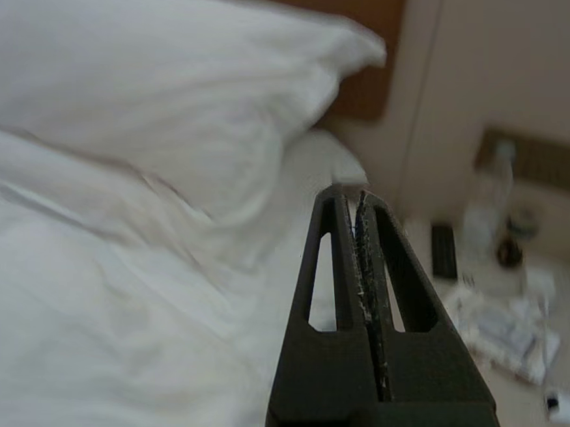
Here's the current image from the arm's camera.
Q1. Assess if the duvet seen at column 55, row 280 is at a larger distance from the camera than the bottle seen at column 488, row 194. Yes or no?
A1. No

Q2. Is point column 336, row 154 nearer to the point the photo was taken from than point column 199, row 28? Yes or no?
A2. No

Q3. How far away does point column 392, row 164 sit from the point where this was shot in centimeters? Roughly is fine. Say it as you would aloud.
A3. Eighty-three centimetres

